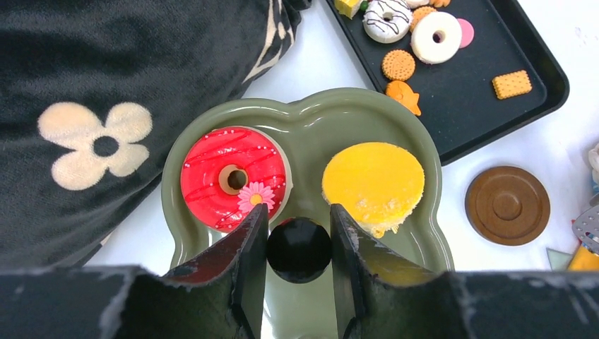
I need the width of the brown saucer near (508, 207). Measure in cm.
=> 11.0 cm.
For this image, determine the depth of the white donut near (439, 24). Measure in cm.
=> 42.3 cm.
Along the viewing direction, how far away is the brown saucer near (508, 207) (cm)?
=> 42.1 cm.
